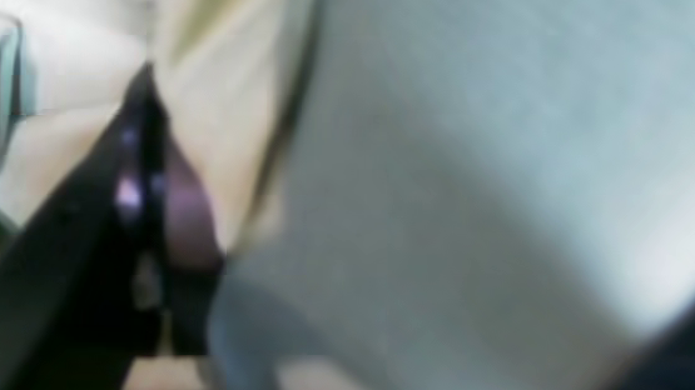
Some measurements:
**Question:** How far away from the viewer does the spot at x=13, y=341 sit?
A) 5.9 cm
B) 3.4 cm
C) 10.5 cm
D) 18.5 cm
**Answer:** A

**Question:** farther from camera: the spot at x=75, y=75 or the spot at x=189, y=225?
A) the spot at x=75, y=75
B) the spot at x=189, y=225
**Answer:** A

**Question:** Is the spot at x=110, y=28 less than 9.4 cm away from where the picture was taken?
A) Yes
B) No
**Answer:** B

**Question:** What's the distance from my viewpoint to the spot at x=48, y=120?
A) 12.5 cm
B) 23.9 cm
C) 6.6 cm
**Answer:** A

